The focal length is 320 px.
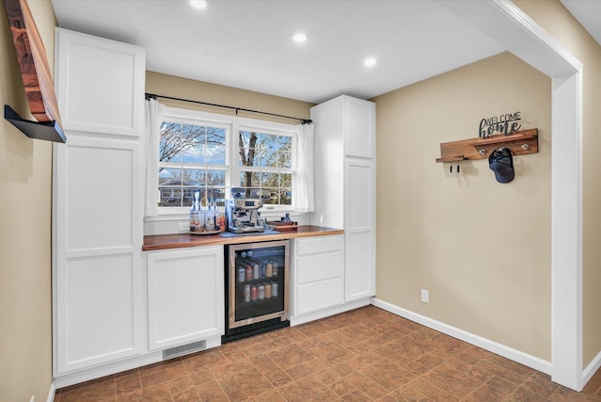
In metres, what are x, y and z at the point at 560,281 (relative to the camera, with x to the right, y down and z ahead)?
(1.84, 0.57, 2.25)

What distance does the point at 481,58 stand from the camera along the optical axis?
9.33 ft

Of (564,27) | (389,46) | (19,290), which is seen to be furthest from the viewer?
(389,46)

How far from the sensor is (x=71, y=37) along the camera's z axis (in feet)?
7.28

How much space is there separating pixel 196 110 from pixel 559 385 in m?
3.88

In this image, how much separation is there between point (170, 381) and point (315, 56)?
286 cm

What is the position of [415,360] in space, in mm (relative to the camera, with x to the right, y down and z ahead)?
(955, 1324, 2652)

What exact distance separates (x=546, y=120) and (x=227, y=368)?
125 inches

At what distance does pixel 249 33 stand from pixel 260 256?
2.00 meters

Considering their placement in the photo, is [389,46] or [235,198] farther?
[235,198]

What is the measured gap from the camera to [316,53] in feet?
8.98

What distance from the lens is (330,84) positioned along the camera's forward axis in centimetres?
348

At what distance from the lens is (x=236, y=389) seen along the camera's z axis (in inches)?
88.9

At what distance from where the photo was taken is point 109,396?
2.16 meters

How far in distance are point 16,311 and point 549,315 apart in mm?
3338

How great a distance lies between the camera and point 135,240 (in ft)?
8.00

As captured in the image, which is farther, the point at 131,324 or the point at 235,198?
the point at 235,198

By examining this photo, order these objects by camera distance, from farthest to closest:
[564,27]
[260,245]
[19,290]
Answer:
1. [260,245]
2. [564,27]
3. [19,290]

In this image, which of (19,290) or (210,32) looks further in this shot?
(210,32)

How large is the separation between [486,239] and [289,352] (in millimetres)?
2020

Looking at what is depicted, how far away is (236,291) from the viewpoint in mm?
3065

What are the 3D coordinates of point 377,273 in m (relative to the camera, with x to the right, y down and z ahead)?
(0.95, 0.89, 3.93)

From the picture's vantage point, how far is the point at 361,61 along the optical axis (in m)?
2.91
